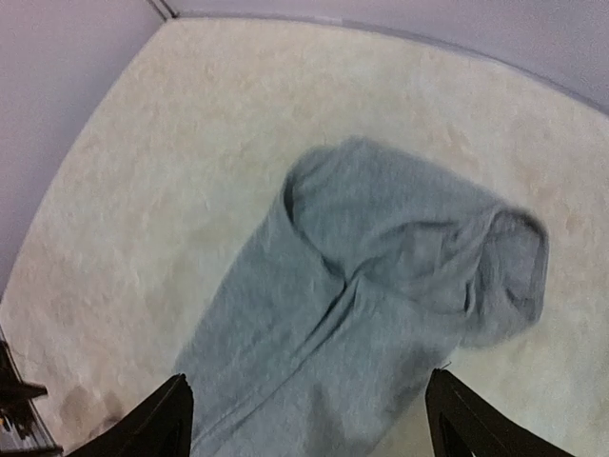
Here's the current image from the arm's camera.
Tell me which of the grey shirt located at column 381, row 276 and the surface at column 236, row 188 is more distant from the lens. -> The surface at column 236, row 188 is more distant.
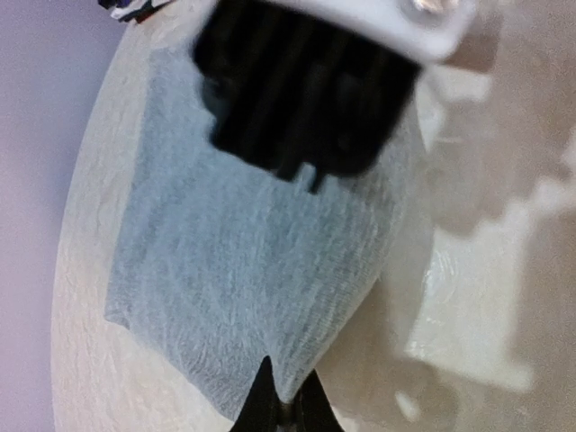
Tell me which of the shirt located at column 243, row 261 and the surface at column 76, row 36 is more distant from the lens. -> The surface at column 76, row 36 is more distant.
